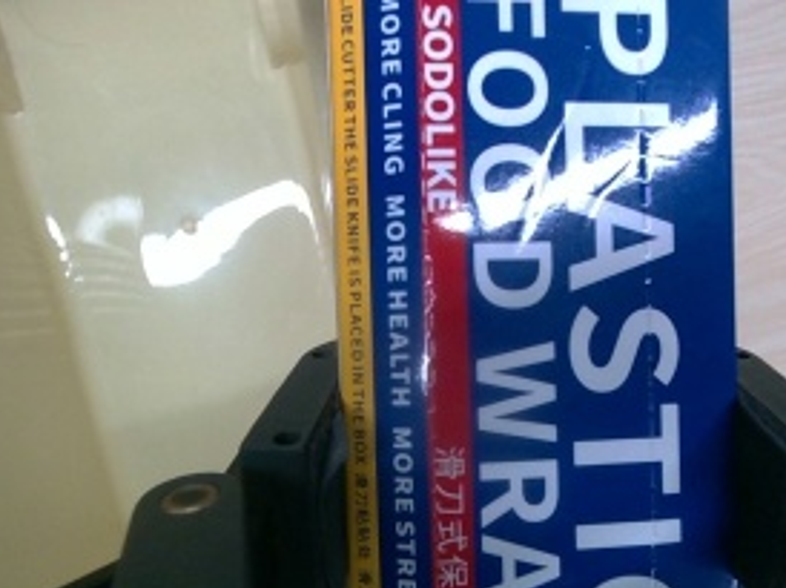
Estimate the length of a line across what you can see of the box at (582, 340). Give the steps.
True size: about 5.2 cm
Endpoints: (342, 347), (732, 337)
Size in pixels = sqrt((732 - 342)^2 + (347 - 337)^2) = 390 px
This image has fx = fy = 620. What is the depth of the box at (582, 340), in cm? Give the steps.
Distance = focal length * true size / size in pixels = 620 * 5.2 / 390 = 8.3 cm
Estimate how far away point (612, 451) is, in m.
0.082
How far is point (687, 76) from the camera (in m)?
0.083
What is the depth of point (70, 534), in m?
0.263
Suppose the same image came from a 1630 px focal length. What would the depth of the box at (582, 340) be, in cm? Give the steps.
Distance = focal length * true size / size in pixels = 1630 * 5.2 / 390 = 21.7 cm
